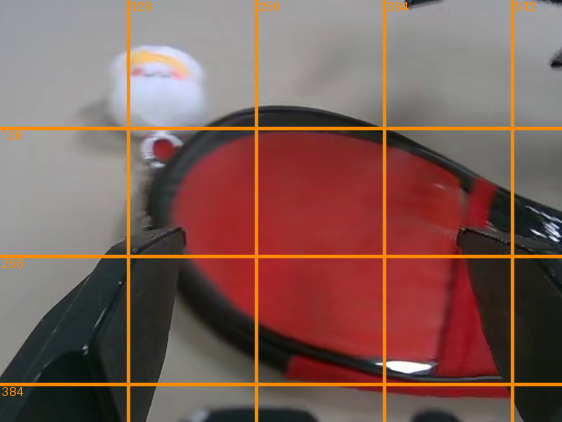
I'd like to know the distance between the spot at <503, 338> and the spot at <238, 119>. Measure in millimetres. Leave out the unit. 207
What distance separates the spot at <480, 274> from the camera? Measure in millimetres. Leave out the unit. 94
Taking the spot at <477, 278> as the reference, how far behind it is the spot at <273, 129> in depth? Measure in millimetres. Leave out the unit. 164
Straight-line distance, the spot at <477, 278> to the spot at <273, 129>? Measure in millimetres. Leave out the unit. 184
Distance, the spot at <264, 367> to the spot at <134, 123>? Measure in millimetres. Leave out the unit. 160
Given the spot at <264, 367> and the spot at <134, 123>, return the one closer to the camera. spot at <264, 367>
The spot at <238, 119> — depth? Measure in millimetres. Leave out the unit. 260
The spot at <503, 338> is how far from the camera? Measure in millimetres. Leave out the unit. 82
